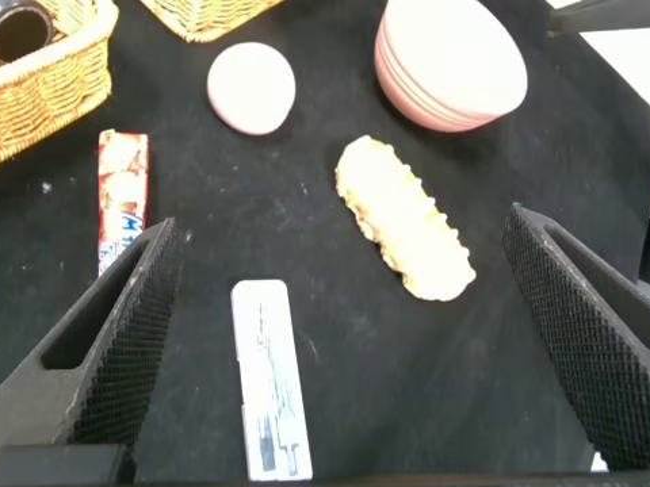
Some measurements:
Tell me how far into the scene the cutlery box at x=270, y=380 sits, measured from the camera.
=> 26 centimeters
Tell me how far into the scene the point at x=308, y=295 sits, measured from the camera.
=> 31 centimeters
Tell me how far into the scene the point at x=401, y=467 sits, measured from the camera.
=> 29 centimeters
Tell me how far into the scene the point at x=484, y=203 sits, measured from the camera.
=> 43 centimeters
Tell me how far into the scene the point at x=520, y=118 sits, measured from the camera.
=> 50 centimeters
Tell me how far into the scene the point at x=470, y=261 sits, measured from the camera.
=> 39 centimeters
